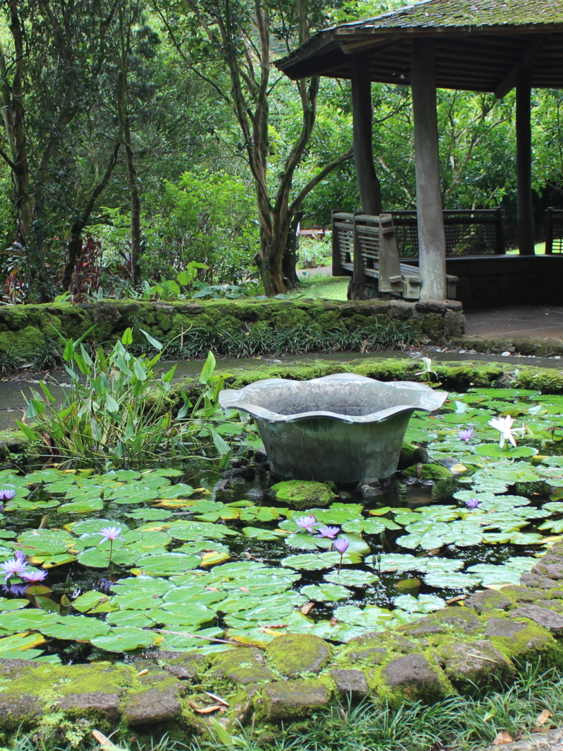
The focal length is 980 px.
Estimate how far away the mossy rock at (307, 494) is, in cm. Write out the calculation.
Edge pixels: (272, 491), (335, 496)
Real size: about 27.9 cm
Size in pixels = sqrt((335 - 272)^2 + (496 - 491)^2) = 63 px
Depth = focal length * real size / size in pixels = 980 * 27.9 / 63 = 434.0 cm
